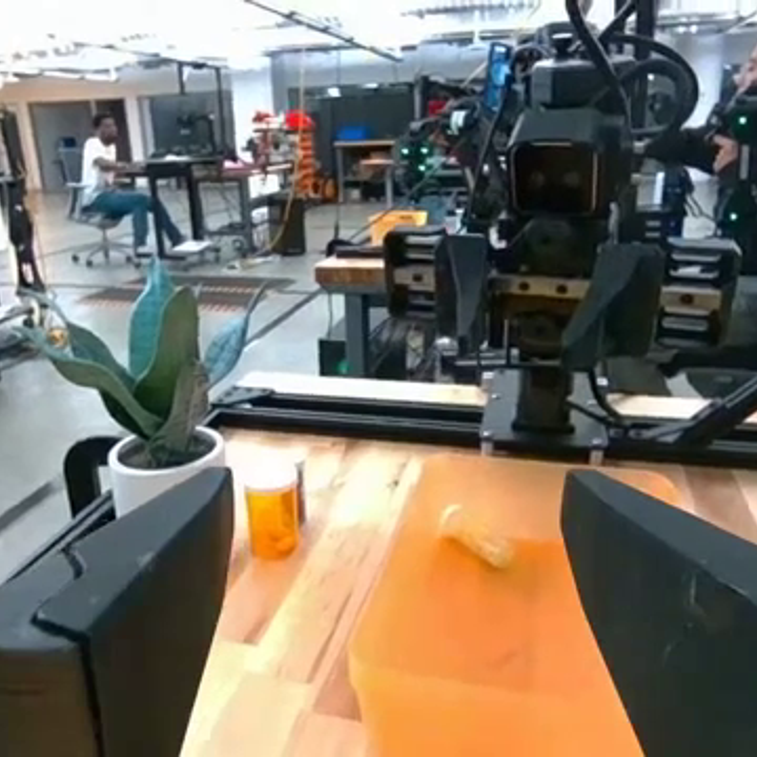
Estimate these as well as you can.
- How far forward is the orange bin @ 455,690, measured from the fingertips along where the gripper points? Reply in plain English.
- Something like 17.2 centimeters.
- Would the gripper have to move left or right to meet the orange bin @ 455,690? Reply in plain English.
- Should be right.
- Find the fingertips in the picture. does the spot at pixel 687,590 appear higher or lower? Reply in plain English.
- In the picture, the spot at pixel 687,590 appears lower than the fingertips.
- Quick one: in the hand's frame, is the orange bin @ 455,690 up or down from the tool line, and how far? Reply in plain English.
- Go 20.7 centimeters down.
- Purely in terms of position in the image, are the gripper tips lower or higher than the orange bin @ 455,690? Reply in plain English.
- The gripper tips are higher in the image.
